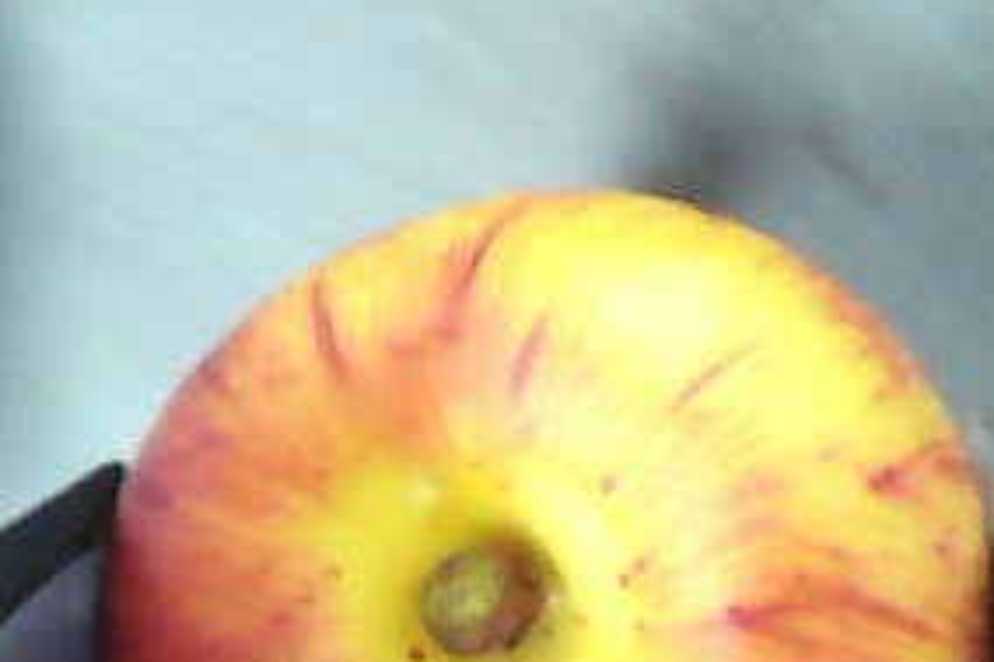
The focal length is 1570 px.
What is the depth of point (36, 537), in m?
0.112
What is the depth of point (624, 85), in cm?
21.4
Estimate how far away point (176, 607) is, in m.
0.108
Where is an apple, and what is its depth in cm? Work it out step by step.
Location: (551, 576)
Endpoints: (106, 621), (988, 621)
Apparent size = 988 − 106 = 882 px
Real size ≈ 6.2 cm
Distance = focal length × real size ÷ apparent size = 1570 × 6.2 ÷ 882 = 11.0 cm
